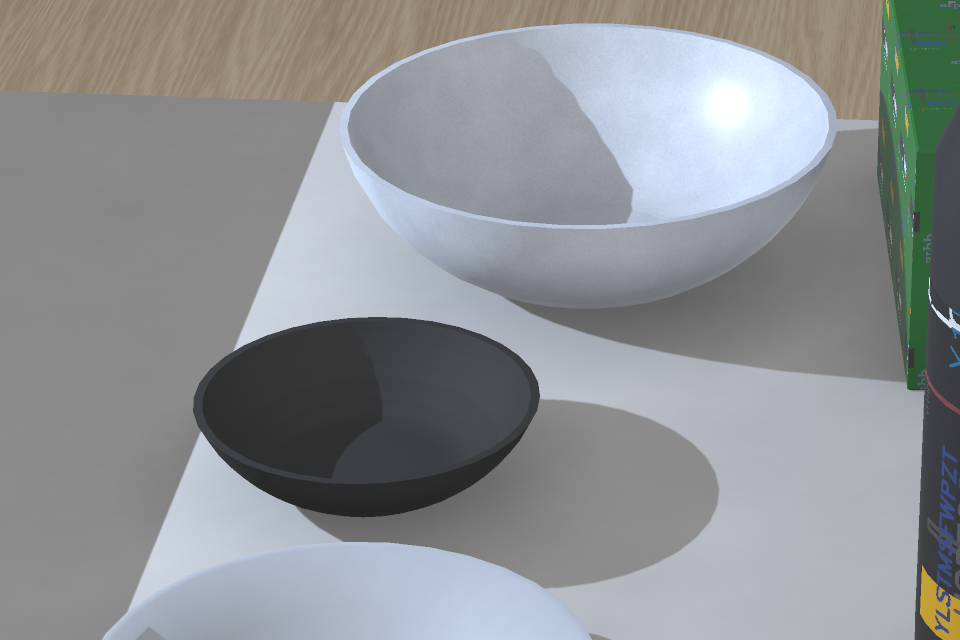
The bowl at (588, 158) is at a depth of 1.36 m.
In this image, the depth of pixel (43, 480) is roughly 1.18 m.
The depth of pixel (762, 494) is 1.16 m.
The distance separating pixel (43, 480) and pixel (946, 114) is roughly 0.33 m.
